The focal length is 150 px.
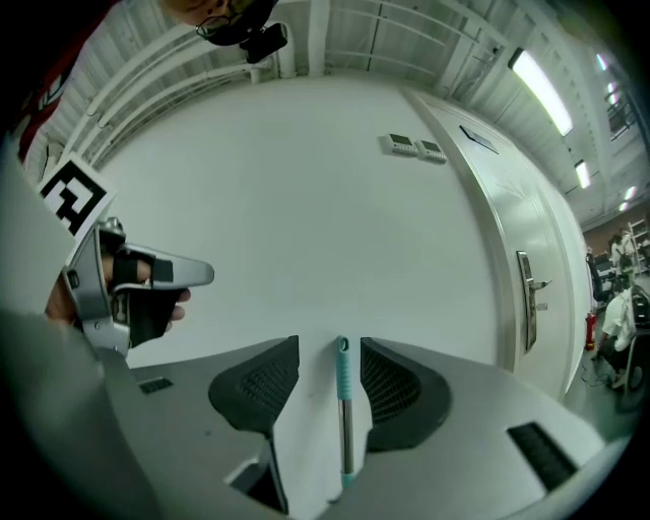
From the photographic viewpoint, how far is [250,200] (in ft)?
0.982

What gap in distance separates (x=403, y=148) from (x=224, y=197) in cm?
49.3

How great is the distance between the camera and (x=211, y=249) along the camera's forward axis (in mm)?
267

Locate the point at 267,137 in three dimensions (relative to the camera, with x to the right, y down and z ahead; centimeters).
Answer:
(-17.5, -36.0, 36.2)

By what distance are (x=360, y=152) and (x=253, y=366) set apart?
464mm

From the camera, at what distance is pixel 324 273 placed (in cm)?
26.6

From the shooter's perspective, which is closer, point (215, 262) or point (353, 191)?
point (215, 262)

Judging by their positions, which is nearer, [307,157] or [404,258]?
[404,258]

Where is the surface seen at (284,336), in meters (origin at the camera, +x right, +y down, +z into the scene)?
(-0.071, 0.127, 0.234)

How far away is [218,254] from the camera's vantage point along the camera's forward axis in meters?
0.265

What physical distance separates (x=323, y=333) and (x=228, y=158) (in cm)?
49.6

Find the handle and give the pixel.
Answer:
(343, 405)

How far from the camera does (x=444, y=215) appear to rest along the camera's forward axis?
1.041 feet

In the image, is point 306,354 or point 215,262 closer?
point 306,354

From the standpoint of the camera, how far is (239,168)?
1.069ft

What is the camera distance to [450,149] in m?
0.391

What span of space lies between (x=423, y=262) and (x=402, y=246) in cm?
5.4

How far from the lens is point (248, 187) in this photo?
30.9 centimetres
